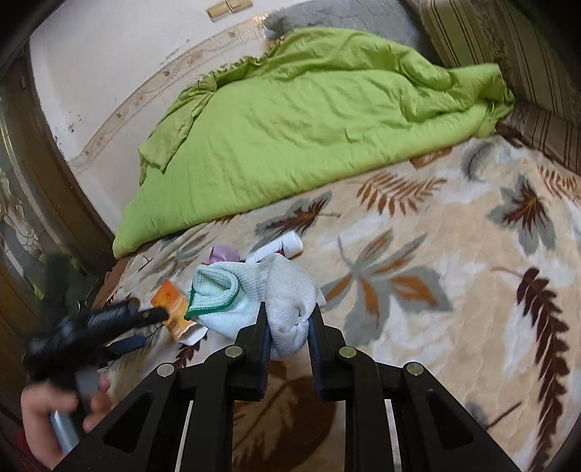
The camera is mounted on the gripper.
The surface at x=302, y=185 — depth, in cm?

Approximately 43.0 cm.

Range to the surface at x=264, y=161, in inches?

It's 17.8 in away.

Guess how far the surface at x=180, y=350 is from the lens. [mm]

239 mm from the camera.

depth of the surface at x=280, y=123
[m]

Close to 0.466 m.

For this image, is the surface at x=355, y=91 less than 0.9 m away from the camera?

yes

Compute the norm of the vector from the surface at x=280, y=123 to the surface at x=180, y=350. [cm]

Estimated: 49.9 cm.

